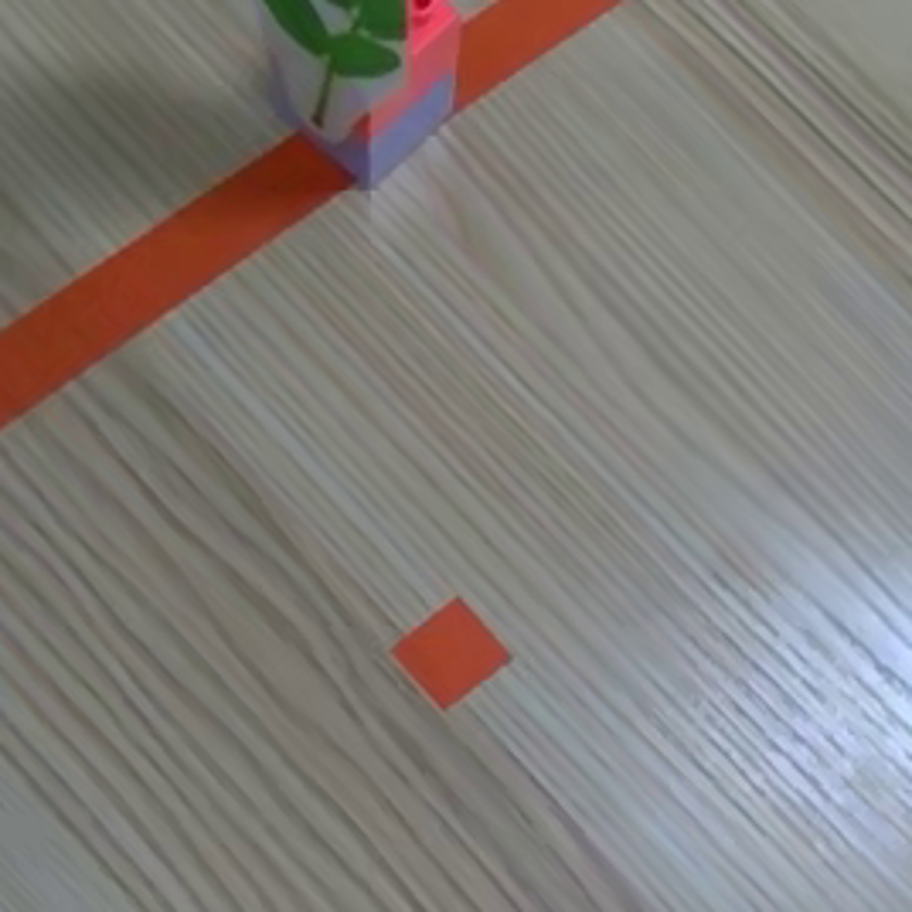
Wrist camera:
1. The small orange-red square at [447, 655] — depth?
30.2 cm.
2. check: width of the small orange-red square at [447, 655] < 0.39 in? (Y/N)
N.
